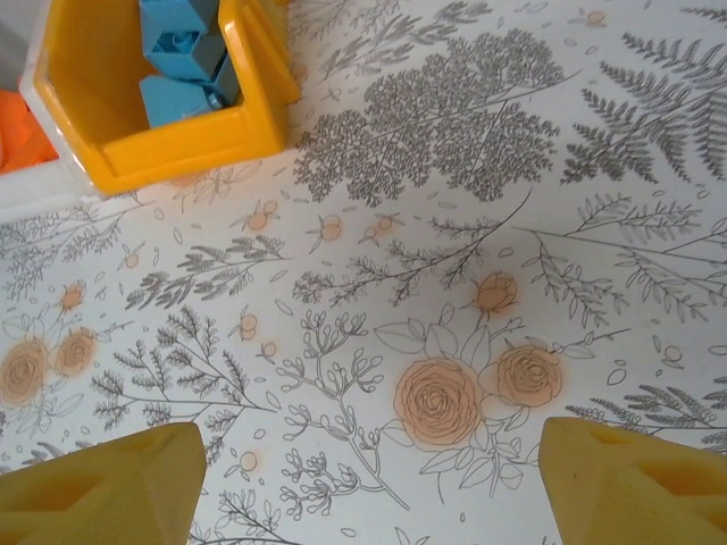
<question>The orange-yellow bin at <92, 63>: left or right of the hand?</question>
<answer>The answer is left.</answer>
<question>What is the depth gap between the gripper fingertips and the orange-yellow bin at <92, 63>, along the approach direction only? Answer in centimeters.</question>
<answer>Looks like 21.4 cm.</answer>
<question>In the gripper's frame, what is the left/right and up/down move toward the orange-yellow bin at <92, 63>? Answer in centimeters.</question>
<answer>It's 15.9 cm to the left and 7.4 cm up in the gripper's frame.</answer>
